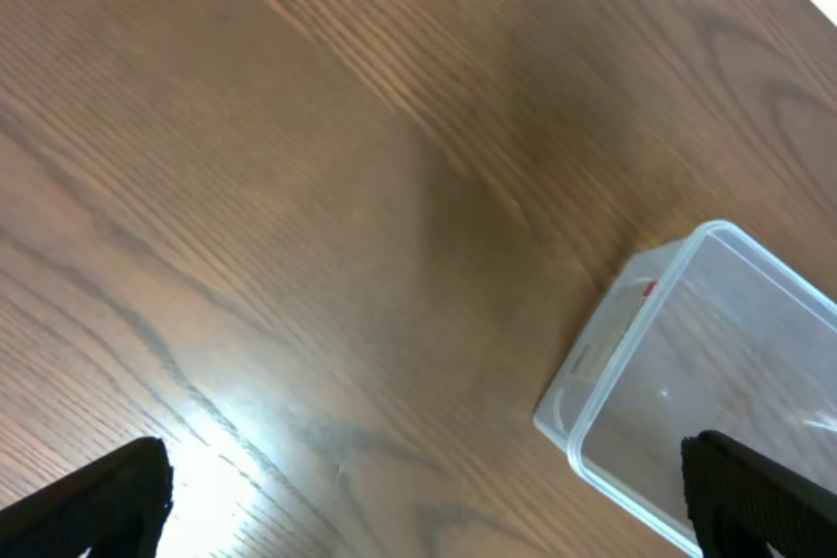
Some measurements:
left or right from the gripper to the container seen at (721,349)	Right.
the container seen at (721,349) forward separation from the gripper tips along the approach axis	28.1 centimeters.
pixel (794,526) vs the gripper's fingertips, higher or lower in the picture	Lower.
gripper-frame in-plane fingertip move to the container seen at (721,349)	Right: 23.3 centimeters, down: 16.5 centimeters.
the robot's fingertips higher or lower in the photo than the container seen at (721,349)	Lower.
